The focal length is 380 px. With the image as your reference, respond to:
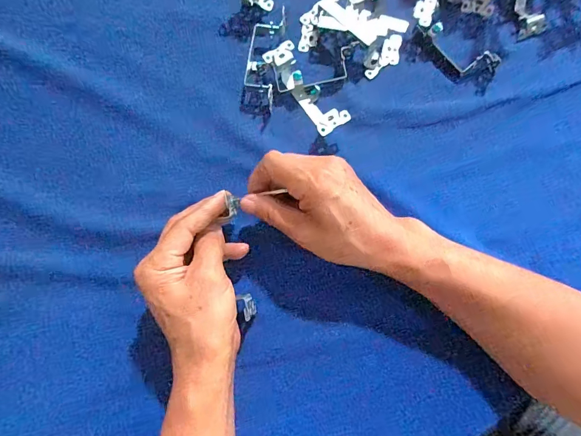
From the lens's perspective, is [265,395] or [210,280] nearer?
[210,280]

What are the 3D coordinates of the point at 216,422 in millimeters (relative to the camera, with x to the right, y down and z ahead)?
(-55, 150, 282)

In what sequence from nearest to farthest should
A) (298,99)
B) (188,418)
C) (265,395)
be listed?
(188,418) → (265,395) → (298,99)

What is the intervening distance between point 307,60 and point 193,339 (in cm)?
30.2

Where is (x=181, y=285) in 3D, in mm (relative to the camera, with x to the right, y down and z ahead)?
(-79, 49, 276)

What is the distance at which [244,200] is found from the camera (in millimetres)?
320

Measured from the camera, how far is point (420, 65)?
0.408 metres

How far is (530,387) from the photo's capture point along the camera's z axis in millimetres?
301

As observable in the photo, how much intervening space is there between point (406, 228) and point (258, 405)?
0.198 m

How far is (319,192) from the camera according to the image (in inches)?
11.14

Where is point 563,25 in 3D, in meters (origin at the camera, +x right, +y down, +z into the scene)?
(0.294, -0.208, 0.415)

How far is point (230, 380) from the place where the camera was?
29.8 centimetres

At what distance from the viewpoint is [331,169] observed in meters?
0.291

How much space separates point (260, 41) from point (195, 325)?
0.302m

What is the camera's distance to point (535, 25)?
402 millimetres

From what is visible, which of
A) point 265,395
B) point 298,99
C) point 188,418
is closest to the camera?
point 188,418

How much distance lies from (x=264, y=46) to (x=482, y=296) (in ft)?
1.061

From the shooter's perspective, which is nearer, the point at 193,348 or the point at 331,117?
the point at 193,348

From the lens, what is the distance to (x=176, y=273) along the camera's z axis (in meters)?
0.287

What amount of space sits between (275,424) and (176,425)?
9.7 cm

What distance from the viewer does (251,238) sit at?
350 mm

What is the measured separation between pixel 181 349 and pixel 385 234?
0.174 metres

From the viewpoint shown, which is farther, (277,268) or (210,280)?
(277,268)
